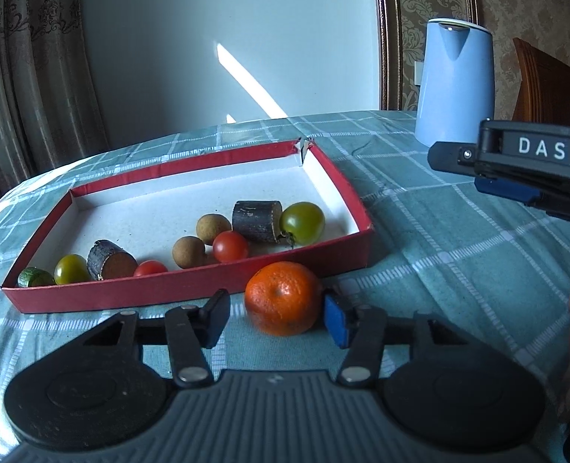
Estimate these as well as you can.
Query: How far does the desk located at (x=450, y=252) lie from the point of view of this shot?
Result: 0.203 m
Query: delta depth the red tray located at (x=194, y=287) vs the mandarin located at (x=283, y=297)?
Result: 0.031 m
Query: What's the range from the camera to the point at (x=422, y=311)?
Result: 0.161 m
